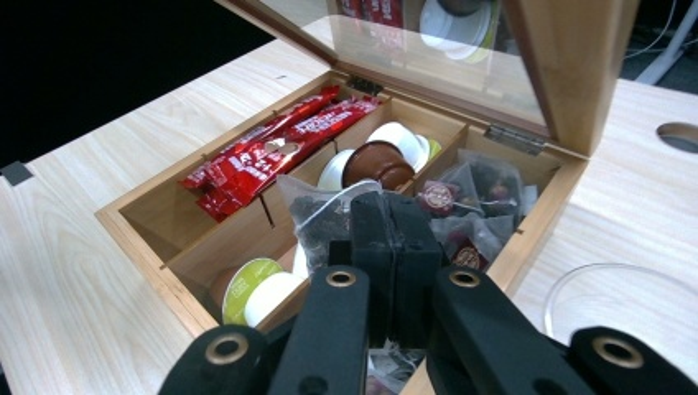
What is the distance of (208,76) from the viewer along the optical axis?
20.44 inches

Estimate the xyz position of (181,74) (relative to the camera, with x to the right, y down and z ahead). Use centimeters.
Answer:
(-35.2, -25.8, 75.3)

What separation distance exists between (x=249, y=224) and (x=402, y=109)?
15.3cm

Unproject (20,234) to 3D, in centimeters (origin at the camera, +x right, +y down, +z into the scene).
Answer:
(-30.7, 3.5, 33.3)

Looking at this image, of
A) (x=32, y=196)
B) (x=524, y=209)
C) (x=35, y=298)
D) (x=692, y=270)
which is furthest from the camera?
(x=32, y=196)

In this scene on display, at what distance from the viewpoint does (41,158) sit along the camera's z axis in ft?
1.364

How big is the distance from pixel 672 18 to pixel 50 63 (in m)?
2.394

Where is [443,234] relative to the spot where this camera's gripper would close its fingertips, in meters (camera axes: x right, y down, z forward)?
(0.049, 0.016, 0.104)

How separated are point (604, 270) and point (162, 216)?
321 millimetres

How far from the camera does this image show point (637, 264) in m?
0.254

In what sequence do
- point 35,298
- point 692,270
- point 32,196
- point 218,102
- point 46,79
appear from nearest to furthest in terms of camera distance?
1. point 692,270
2. point 35,298
3. point 32,196
4. point 218,102
5. point 46,79

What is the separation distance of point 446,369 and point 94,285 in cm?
31.3

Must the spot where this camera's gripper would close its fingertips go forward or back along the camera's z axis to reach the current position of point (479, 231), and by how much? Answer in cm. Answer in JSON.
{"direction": "forward", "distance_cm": 8.3}

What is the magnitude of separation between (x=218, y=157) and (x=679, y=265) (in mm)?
337

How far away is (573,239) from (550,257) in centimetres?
2.7

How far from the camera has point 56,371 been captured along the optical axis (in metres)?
0.239

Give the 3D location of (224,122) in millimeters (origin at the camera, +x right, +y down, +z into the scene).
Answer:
(-149, -90, 431)

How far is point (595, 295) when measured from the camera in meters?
0.241

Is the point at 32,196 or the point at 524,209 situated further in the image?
the point at 32,196

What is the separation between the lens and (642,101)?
386 mm

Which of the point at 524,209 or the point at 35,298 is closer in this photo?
the point at 524,209

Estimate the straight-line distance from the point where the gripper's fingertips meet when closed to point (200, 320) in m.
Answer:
0.115

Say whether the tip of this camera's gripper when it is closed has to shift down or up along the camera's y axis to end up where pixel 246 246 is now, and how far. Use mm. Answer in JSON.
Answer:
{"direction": "down", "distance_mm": 26}

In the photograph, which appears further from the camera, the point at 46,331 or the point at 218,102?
the point at 218,102

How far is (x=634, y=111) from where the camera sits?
1.231 feet

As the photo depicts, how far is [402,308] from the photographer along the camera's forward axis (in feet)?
0.245

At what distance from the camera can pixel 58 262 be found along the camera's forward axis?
1.001 ft
